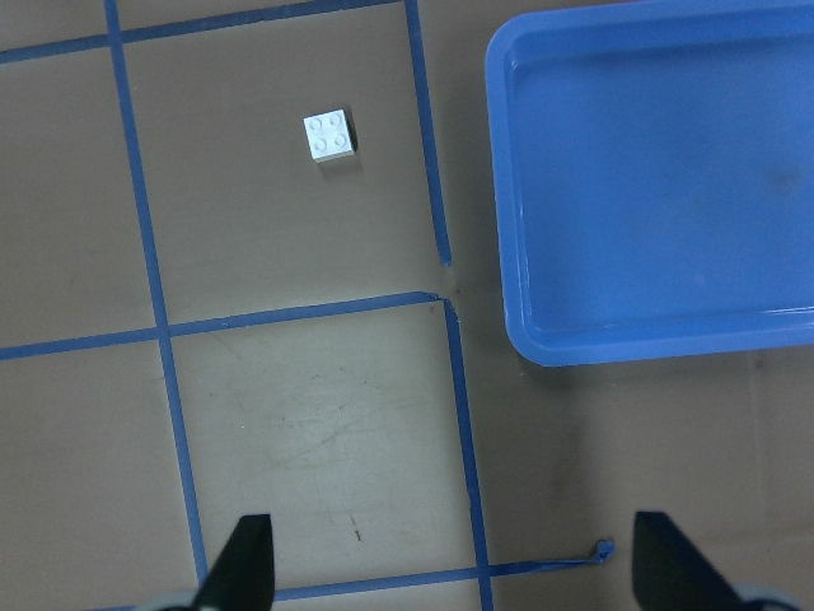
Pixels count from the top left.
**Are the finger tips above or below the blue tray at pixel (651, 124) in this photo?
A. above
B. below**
B

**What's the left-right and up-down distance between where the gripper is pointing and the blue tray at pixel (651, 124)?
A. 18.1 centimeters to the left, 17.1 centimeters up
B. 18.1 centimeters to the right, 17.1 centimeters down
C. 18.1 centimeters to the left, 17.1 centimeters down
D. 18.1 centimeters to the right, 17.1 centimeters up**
D

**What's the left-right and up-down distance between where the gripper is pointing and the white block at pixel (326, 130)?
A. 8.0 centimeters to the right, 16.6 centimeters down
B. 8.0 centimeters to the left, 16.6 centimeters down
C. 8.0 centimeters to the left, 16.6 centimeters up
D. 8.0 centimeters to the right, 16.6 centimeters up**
C

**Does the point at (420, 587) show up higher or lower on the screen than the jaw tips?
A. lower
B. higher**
A

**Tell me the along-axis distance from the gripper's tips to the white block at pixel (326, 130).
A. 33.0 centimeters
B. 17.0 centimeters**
A

